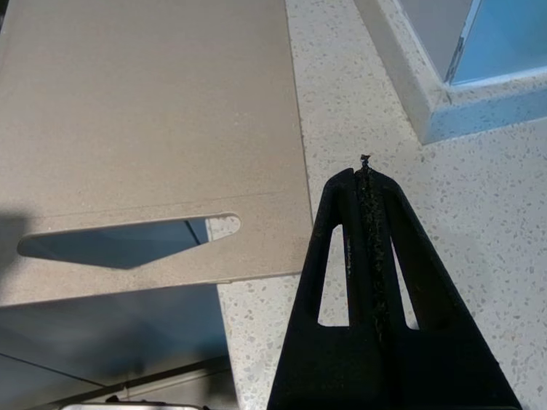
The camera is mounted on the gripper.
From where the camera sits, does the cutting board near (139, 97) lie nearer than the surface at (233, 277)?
No
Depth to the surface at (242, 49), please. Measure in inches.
15.3 in
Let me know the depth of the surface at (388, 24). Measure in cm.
32.7 cm
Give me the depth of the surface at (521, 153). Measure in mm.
326 mm
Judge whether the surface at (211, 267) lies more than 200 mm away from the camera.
Yes
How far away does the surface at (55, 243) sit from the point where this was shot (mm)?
336 mm
